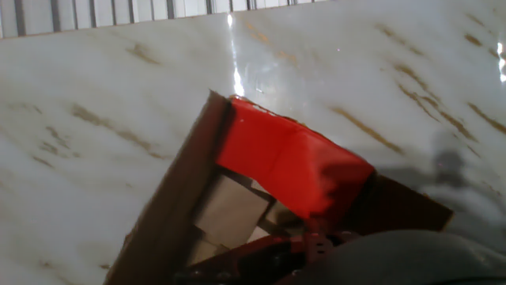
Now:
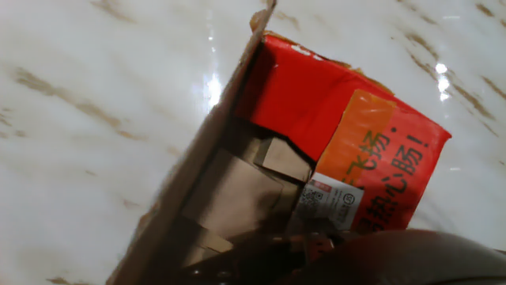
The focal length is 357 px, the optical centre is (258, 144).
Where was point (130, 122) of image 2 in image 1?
[158, 145]
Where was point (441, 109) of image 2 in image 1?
[427, 133]
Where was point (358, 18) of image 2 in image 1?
[350, 53]
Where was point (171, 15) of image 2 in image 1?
[189, 57]
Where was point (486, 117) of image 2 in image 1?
[471, 140]
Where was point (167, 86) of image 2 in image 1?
[187, 116]
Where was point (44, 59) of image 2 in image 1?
[93, 97]
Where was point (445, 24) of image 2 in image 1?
[433, 55]
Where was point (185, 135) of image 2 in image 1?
hidden
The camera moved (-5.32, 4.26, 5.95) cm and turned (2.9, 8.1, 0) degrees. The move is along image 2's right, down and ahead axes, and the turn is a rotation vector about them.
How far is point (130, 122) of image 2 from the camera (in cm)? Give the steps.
Same point in image 1: (158, 145)
Lens distortion: small
Corrected for the turn = (158, 145) rotated by (-2.9, -8.1, 0) degrees = (101, 164)
Disparity in y = 164 - 122 = 42 px
Pixels from centre = 164 - 144 = 20 px
Depth = (focal length * move down - pixels from centre * move ahead) / disparity = (357 * 4.26 - 20 * 5.95) / 42 = (1520.82 - 119) / 42 = 1401.82 / 42 = 33.4 cm
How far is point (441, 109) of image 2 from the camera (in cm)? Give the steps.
Same point in image 1: (427, 133)
Lens distortion: small
Corrected for the turn = (427, 133) rotated by (-2.9, -8.1, 0) degrees = (369, 151)
Disparity in x = 369 - 441 = -72 px
Pixels from centre = 369 - 258 = 111 px
Depth = (focal length * move right - pixels from centre * move ahead) / disparity = (357 * (-5.32) - 111 * 5.95) / (-72) = (-1899.24 - 660.45) / (-72) = -2559.69 / (-72) = 35.6 cm
